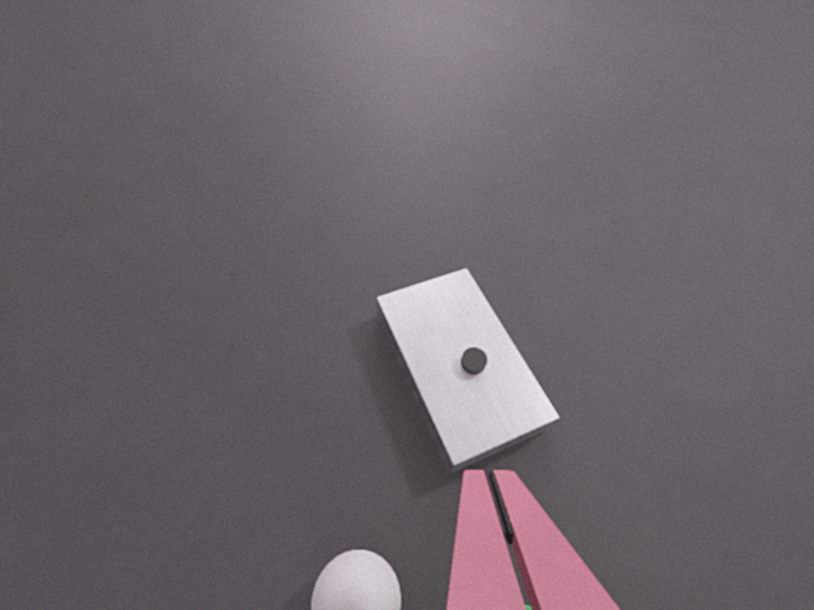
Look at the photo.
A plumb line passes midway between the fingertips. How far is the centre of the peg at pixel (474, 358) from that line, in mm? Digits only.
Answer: 79
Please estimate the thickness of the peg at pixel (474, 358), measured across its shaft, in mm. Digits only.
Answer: 15
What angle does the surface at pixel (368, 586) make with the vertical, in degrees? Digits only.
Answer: 66
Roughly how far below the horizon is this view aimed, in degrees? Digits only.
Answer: 57
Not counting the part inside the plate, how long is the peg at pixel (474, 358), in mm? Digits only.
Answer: 6
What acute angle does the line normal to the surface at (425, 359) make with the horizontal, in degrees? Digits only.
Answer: 90
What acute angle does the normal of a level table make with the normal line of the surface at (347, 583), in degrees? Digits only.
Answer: 23
